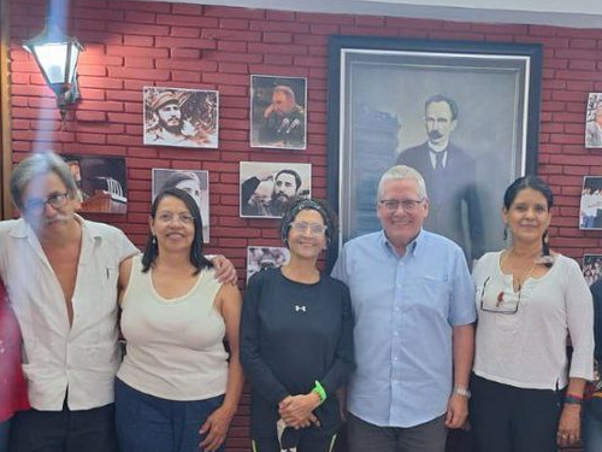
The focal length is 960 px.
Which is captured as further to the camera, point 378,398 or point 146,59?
point 146,59

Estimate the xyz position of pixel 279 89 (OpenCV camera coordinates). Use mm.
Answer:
(-86, -604, 4473)

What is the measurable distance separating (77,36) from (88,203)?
2.36ft

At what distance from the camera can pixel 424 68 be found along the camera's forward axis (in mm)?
4517

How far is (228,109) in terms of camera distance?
4471 mm

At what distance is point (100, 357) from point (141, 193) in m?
1.17

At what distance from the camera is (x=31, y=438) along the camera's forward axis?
342 cm

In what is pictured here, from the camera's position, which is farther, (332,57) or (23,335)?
(332,57)

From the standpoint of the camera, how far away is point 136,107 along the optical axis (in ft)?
14.6

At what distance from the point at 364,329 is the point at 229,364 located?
514 mm

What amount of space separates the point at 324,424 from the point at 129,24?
2048mm

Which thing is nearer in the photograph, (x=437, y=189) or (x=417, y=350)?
(x=417, y=350)

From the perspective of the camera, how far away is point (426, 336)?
348 centimetres

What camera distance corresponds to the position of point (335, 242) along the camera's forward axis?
11.9 feet

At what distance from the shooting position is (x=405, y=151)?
4.53 meters

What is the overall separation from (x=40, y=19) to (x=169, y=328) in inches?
67.0

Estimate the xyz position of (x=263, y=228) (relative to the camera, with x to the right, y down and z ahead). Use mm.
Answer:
(-169, 18, 4489)

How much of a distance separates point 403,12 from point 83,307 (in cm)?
193

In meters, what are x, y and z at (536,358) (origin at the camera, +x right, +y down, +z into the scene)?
(0.86, 0.48, 3.42)

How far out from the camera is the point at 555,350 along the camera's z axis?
3426mm

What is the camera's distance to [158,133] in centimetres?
443
